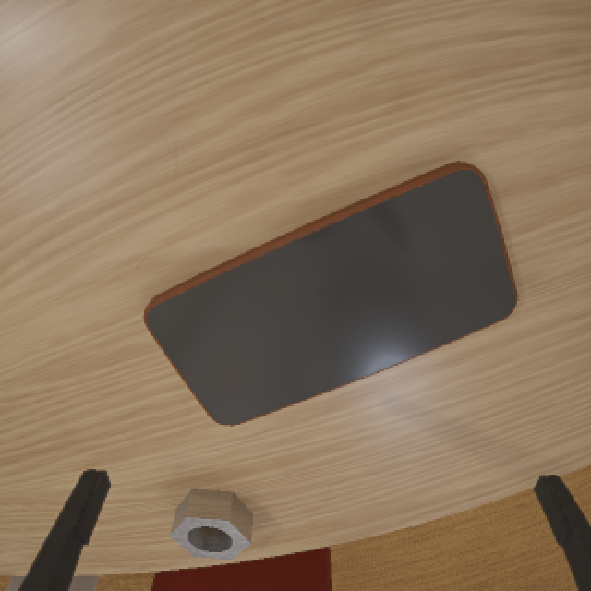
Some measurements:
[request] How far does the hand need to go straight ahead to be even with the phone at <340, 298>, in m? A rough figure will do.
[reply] 0.09 meters ahead.
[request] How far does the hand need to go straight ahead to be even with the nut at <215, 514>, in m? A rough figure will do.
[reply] 0.08 meters ahead.
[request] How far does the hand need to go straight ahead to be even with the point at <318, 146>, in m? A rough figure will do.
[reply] 0.10 meters ahead.
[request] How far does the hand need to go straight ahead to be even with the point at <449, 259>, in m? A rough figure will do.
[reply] 0.09 meters ahead.
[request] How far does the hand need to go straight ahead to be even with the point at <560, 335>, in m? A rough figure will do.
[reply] 0.10 meters ahead.
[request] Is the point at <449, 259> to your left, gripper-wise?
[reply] No.
